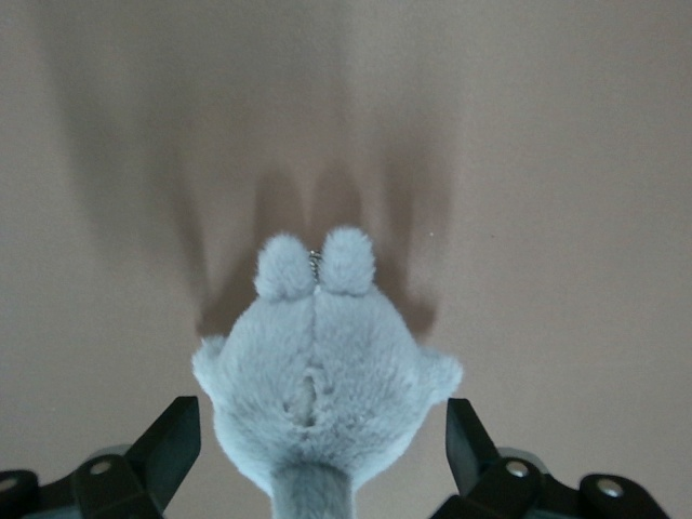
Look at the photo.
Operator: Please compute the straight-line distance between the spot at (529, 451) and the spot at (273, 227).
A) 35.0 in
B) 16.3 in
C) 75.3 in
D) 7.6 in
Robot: D
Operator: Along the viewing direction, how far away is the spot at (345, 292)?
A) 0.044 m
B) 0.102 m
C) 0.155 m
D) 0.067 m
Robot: C
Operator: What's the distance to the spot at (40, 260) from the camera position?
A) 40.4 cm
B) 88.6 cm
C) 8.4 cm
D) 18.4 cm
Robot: D
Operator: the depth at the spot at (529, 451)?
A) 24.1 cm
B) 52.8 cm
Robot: A
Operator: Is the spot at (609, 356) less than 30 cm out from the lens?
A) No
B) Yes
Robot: B
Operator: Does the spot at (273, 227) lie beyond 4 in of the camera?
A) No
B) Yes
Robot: B
